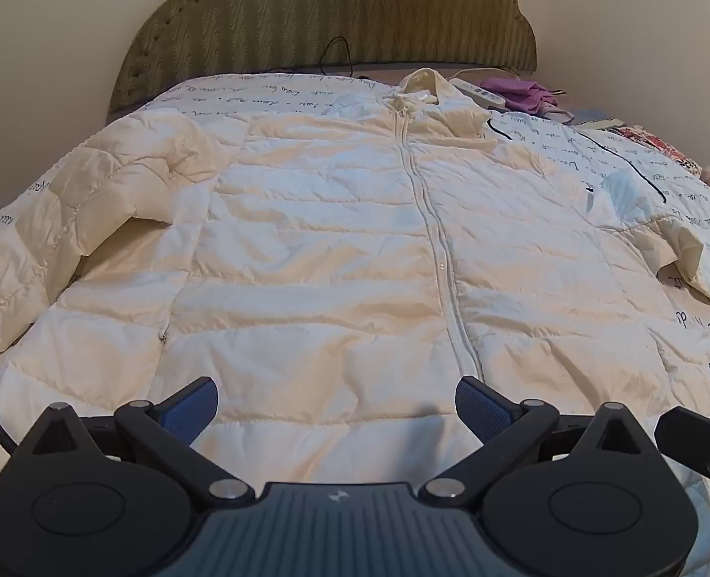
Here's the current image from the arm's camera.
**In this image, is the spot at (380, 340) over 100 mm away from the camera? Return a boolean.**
True

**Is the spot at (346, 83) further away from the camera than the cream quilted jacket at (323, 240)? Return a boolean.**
True

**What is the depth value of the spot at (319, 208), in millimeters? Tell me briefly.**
The spot at (319, 208) is at a depth of 285 mm.

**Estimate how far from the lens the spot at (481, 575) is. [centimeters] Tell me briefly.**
The spot at (481, 575) sits 3.8 cm from the camera.

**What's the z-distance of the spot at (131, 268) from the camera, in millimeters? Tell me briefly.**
In this image, the depth of the spot at (131, 268) is roughly 222 mm.

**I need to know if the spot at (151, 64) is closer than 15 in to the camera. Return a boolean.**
False

